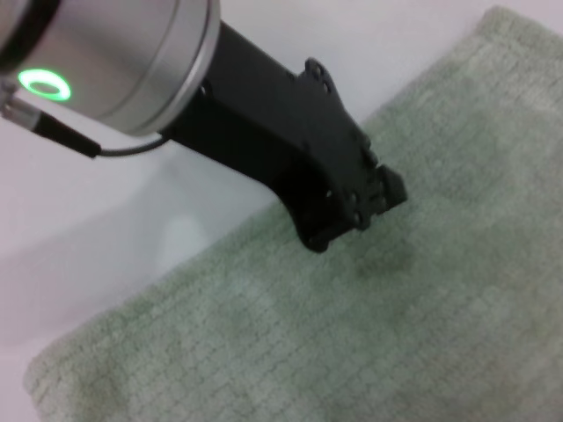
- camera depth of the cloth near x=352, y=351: 26 centimeters.
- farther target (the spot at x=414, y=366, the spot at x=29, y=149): The spot at x=29, y=149.
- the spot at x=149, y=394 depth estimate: 26 centimeters.
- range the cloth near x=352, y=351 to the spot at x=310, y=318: 3 centimeters.
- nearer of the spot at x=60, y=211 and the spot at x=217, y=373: The spot at x=217, y=373.
